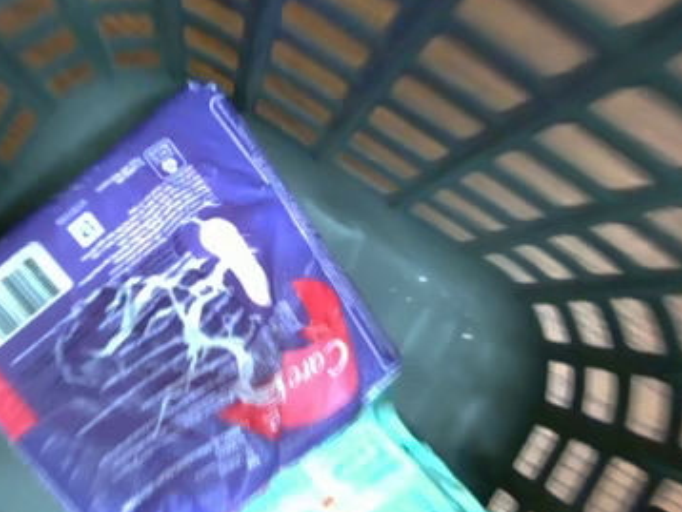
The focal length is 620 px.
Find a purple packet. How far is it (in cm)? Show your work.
Location: (157, 335)
Endpoints: (20, 451), (307, 225)
Size in pixels = sqrt((307 - 20)**2 + (451 - 225)**2) = 365 px
True size ~ 11.8 cm
Distance = focal length * true size / size in pixels = 620 * 11.8 / 365 = 20.0 cm
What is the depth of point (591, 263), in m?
0.196
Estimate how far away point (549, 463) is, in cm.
23.3
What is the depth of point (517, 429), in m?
0.257
